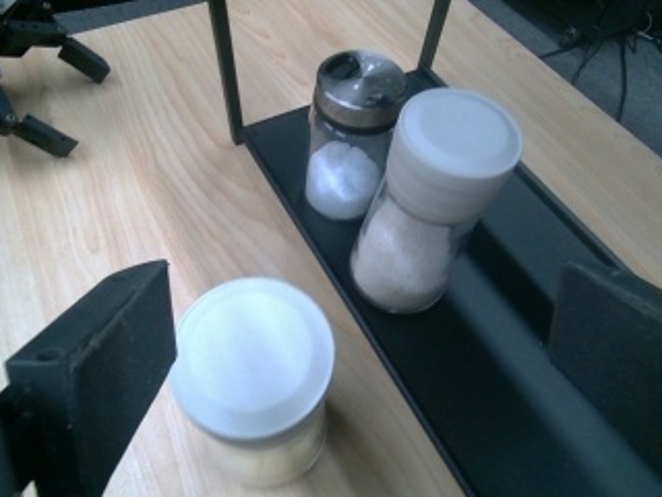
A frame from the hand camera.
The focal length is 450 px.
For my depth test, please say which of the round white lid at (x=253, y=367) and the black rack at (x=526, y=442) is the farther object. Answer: black rack
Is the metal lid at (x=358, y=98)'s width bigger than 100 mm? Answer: No.
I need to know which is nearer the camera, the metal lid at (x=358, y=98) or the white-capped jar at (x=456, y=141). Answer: white-capped jar
